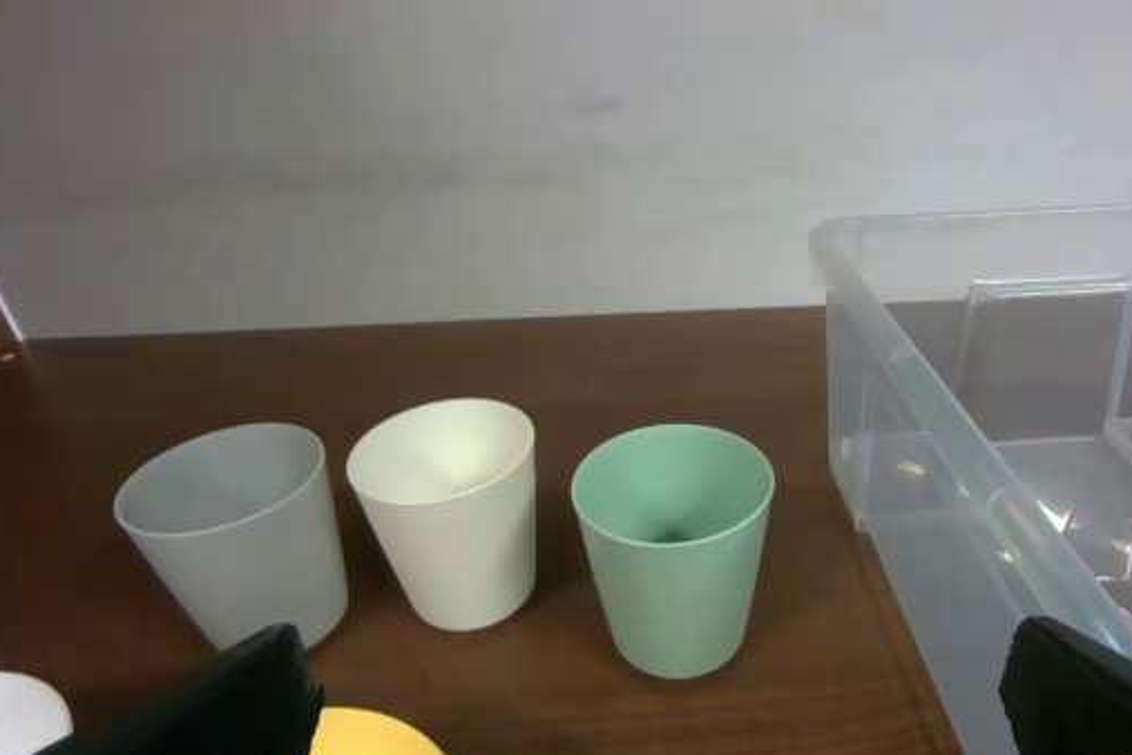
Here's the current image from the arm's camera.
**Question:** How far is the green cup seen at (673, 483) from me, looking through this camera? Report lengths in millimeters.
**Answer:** 320 millimeters

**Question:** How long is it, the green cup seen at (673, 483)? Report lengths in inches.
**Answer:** 3.9 inches

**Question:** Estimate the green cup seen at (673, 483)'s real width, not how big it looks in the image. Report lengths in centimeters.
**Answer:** 6.6 centimeters

